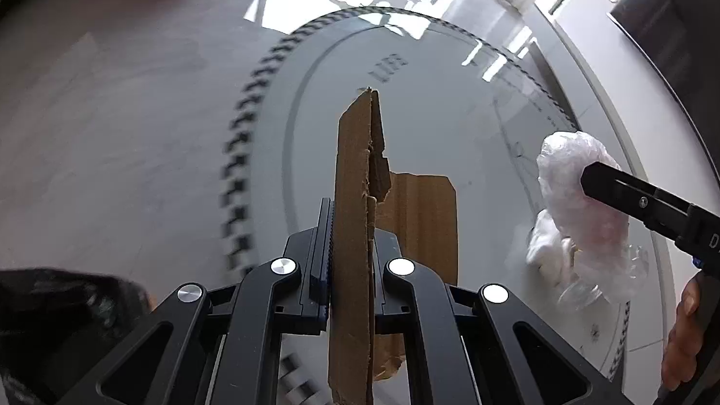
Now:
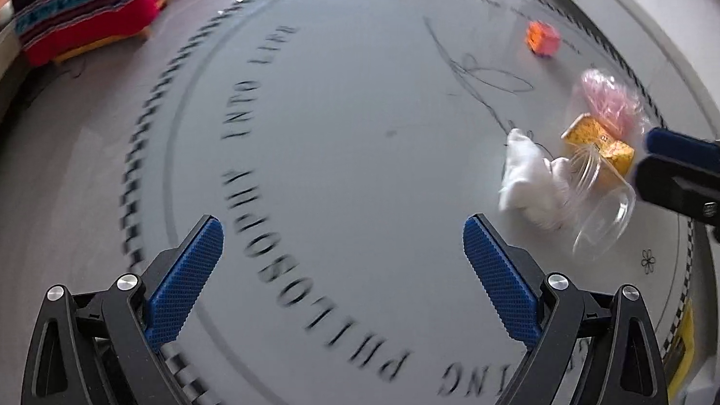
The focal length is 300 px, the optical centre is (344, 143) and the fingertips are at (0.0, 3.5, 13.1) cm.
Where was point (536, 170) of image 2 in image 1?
[556, 241]
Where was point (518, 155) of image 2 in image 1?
[546, 228]
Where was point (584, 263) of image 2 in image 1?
[562, 314]
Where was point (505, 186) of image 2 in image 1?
[533, 246]
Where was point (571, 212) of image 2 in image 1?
[567, 276]
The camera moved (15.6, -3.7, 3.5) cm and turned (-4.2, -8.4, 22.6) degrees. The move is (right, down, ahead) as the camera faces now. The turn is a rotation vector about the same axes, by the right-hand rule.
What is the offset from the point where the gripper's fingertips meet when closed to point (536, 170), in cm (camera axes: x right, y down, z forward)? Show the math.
Same point in image 1: (556, 241)
Lens distortion: too large to triangulate
Estimated depth ≈ 20.1 cm
Right of the camera ≈ 15.2 cm
Down from the camera ≈ 2.1 cm
Offset = (right, down, depth) - fingertips = (15.2, 2.1, 20.1) - (0.0, 3.5, 13.1) = (15.2, -1.4, 7.0) cm
Would the fingertips close on that exact spot? no
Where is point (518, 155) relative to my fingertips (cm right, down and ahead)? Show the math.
Same point in image 1: (546, 228)
Lens distortion: too large to triangulate
Estimated depth ≈ 22.4 cm
Right of the camera ≈ 14.8 cm
Down from the camera ≈ 1.0 cm
Offset = (right, down, depth) - fingertips = (14.8, 1.0, 22.4) - (0.0, 3.5, 13.1) = (14.8, -2.5, 9.3) cm
Would the fingertips close on that exact spot? no
